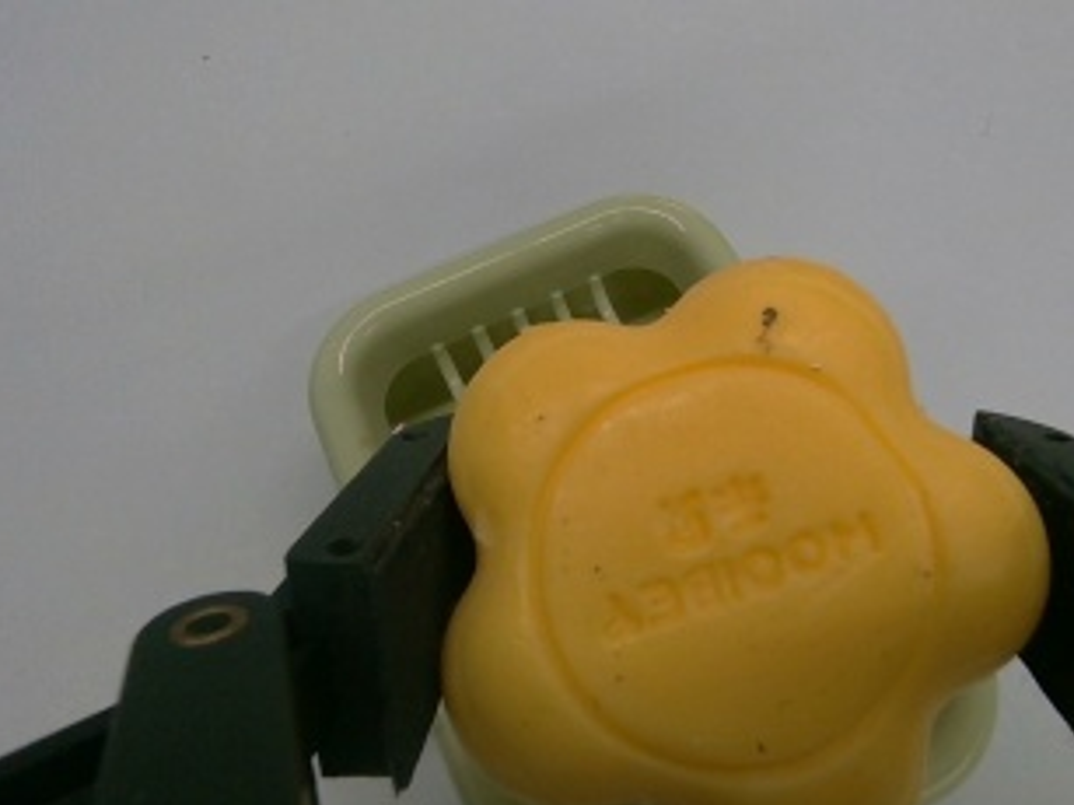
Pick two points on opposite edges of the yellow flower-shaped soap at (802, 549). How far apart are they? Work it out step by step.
Real size ≈ 5.3 cm
Opposite edges: (481, 549), (1044, 549)
Size in pixels = 1044 - 481 = 563 px
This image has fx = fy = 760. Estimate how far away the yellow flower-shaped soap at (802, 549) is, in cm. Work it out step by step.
Distance = focal length * real size / size in pixels = 760 * 5.3 / 563 = 7.2 cm
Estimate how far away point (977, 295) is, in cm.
18.2
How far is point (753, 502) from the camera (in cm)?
6.6
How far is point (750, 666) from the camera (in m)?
0.065
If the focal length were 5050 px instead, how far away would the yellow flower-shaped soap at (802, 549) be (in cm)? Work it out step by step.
Distance = focal length * real size / size in pixels = 5050 * 5.3 / 563 = 47.5 cm
